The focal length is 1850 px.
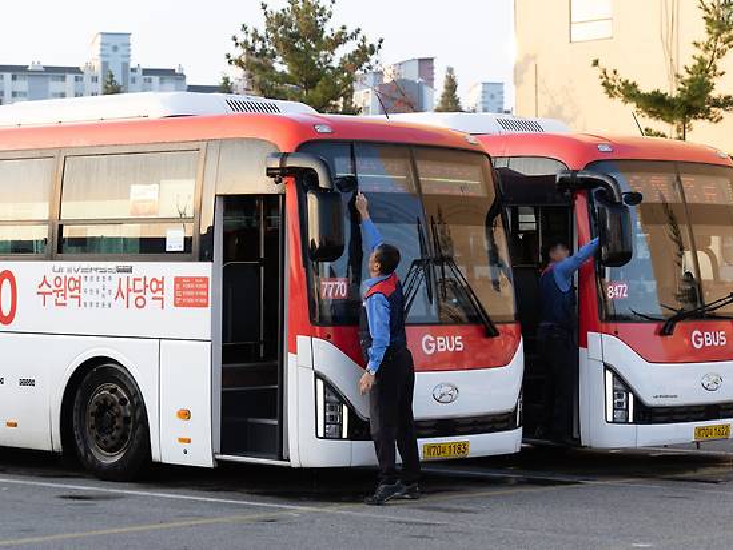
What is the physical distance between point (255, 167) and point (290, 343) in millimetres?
1422

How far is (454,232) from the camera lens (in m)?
14.4

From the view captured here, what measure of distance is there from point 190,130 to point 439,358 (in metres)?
2.75

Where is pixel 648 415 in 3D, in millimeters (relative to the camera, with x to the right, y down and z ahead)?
(2334, 1167, 15344)

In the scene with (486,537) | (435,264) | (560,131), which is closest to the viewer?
(486,537)

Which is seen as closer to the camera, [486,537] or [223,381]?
[486,537]

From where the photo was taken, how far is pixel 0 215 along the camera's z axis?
16119 mm

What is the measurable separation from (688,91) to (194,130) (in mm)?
23754

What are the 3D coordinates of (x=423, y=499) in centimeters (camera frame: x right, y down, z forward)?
(43, 169, 1387)

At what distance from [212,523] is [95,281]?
3440 mm

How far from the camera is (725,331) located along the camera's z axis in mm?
15857

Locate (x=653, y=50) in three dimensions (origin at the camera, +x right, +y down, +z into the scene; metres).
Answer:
(6.25, -4.90, 40.33)

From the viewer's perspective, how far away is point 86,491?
14.4m

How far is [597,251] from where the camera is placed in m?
15.6

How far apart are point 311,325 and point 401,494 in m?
1.41

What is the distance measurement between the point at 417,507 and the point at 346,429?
2.58 feet

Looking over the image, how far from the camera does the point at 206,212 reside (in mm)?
14429

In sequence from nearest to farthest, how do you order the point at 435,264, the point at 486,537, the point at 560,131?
1. the point at 486,537
2. the point at 435,264
3. the point at 560,131

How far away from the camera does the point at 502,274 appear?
1473cm

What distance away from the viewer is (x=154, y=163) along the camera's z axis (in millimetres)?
14973

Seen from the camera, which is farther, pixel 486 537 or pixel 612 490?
pixel 612 490

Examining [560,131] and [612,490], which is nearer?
[612,490]

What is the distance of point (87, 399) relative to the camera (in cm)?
1534
